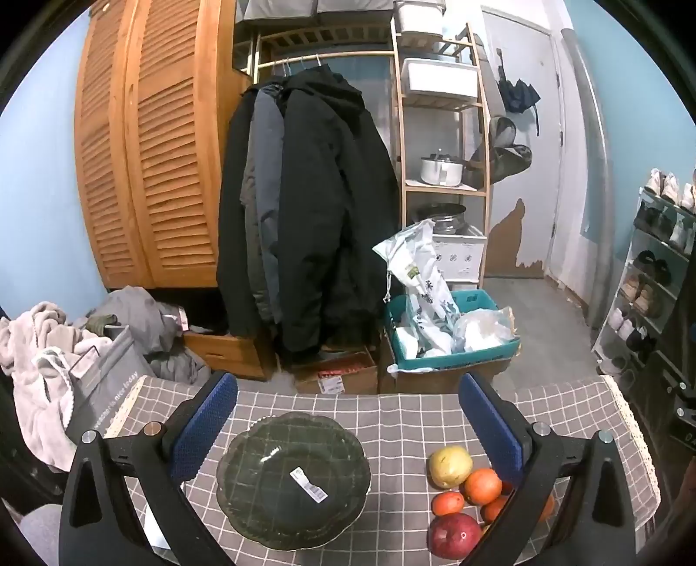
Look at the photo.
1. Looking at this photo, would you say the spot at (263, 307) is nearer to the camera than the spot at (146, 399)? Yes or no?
no
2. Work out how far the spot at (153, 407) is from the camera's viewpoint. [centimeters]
43.5
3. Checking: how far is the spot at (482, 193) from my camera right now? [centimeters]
73.9
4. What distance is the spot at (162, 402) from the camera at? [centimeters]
44.9
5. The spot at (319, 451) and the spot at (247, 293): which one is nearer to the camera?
spot at (319, 451)
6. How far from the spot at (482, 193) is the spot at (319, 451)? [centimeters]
83.6
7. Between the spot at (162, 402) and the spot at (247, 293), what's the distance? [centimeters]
36.5
